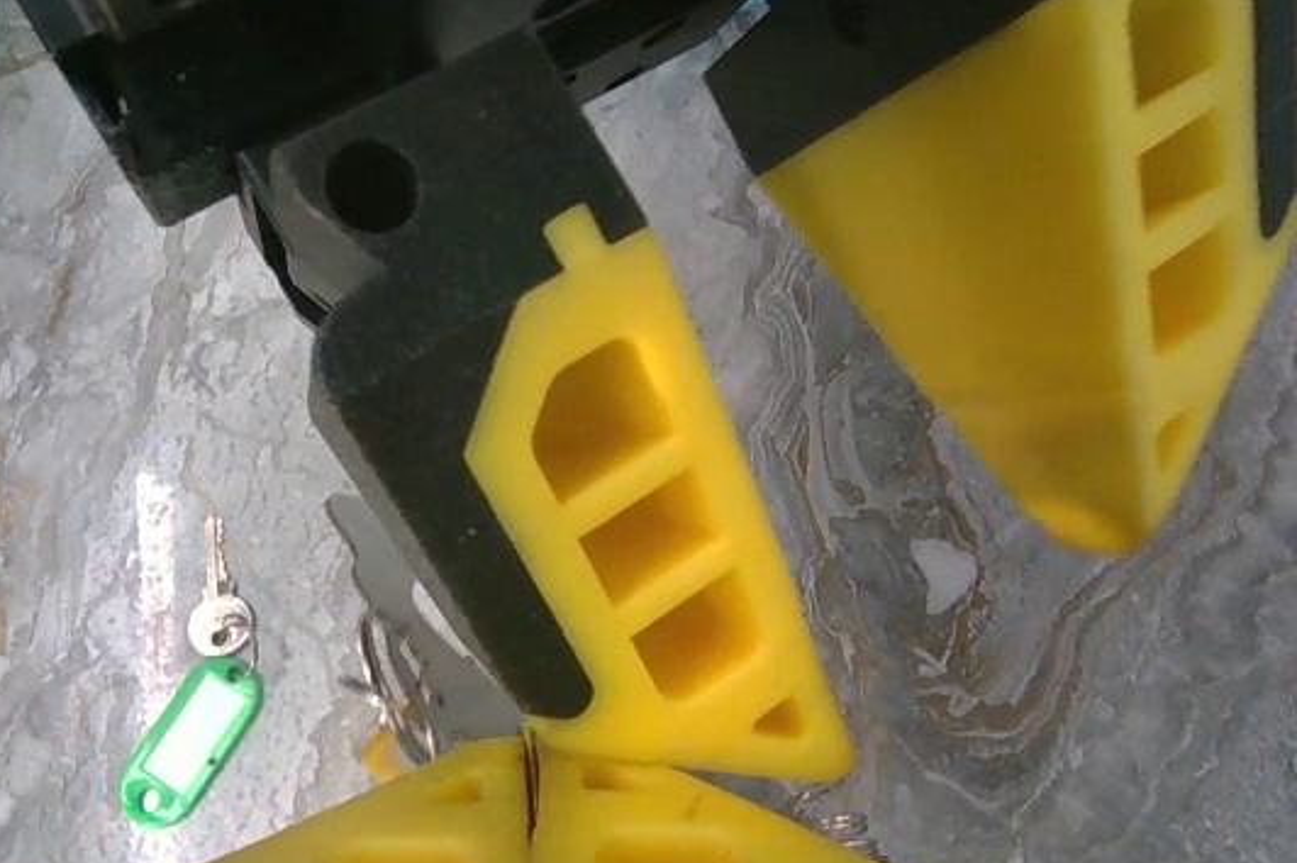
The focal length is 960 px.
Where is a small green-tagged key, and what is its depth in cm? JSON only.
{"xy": [215, 703], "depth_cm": 26.4}
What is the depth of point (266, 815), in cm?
25.6
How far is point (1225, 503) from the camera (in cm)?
27.7
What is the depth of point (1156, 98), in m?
0.085
